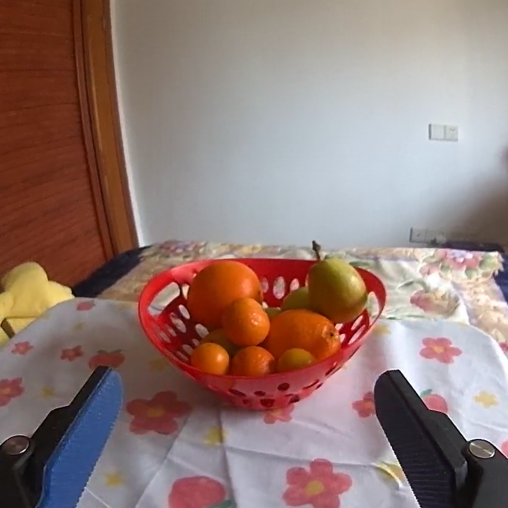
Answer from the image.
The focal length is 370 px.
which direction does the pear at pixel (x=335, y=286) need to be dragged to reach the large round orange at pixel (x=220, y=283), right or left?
left

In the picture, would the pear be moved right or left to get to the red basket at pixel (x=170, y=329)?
left

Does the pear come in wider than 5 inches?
no

